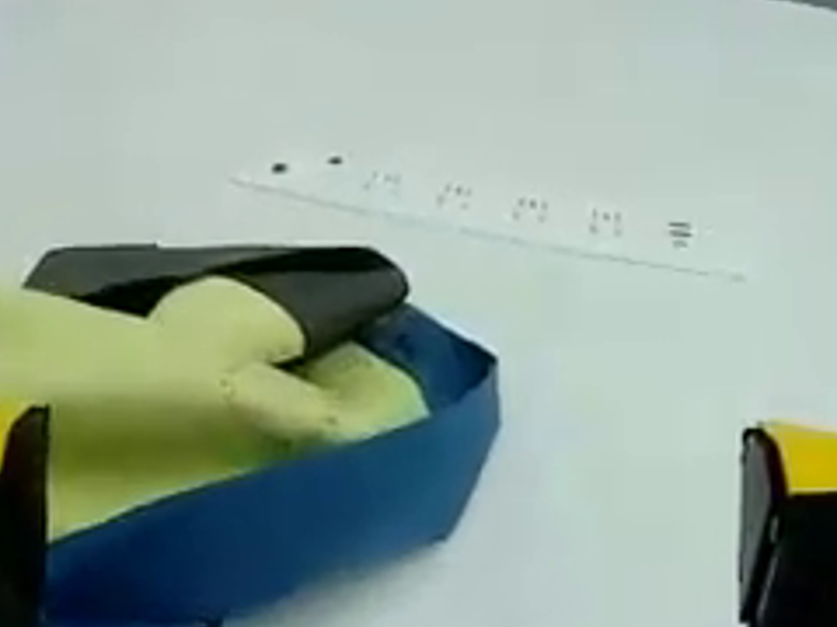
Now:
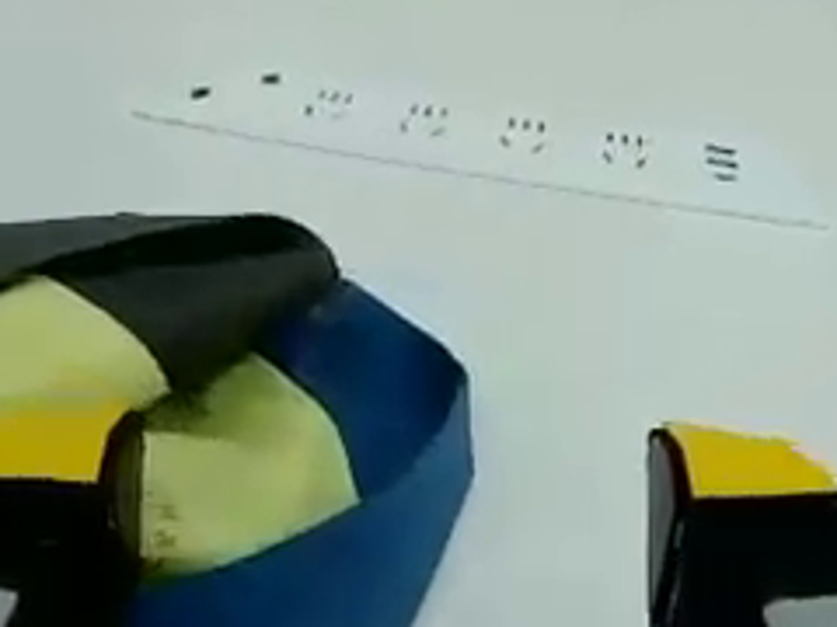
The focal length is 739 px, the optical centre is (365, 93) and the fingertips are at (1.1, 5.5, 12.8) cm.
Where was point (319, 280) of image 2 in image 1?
[395, 295]
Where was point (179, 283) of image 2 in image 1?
[318, 284]
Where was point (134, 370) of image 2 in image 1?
[283, 338]
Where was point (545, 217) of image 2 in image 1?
[542, 269]
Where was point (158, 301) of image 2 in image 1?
[305, 295]
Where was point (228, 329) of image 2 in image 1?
[345, 317]
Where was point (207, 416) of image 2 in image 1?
[312, 375]
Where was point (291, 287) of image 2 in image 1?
[381, 296]
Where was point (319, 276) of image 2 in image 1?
[396, 292]
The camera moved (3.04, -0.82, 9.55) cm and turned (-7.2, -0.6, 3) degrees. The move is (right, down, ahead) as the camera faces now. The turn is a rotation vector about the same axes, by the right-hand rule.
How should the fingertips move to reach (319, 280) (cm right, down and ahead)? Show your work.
In image 1: (395, 295)
Lens distortion: small
Without the rotation = (395, 295) rotated by (7.2, 0.6, -3) degrees = (410, 196)
Disparity in x = 410 - 319 = 91 px
Pixels from centre = 410 - 365 = 45 px
Depth = (focal length × move right - pixels from centre × move ahead) / disparity = (739 × 3.04 - 45 × 9.55) / 91 = (2246.56 - 429.75) / 91 = 1816.81 / 91 = 20.0 cm
Right of the camera = (x - centre x) × depth / focal length = (319 - 365) × 20.0 / 739 = -1.2 cm
Down from the camera = (y - centre y) × depth / focal length = (280 - 93) × 20.0 / 739 = 5.1 cm
Offset = (right, down, depth) - fingertips = (-1.2, 5.1, 20.0) - (1.1, 5.5, 12.8) = (-2.3, -0.4, 7.2) cm
Between the fingers? no
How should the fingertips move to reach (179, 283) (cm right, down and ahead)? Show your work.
In image 1: (318, 284)
Lens distortion: small
Without the rotation = (318, 284) rotated by (7.2, 0.6, -3) degrees = (334, 189)
Disparity in x = 334 - 179 = 155 px
Pixels from centre = 334 - 365 = -31 px
Depth = (focal length × move right - pixels from centre × move ahead) / disparity = (739 × 3.04 - (-31) × 9.55) / 155 = (2246.56 - (-296.05)) / 155 = 2542.61 / 155 = 16.4 cm
Right of the camera ≈ -4.3 cm
Down from the camera ≈ 4.5 cm
Offset = (right, down, depth) - fingertips = (-4.3, 4.5, 16.4) - (1.1, 5.5, 12.8) = (-5.4, -1.0, 3.6) cm
Between the fingers? no
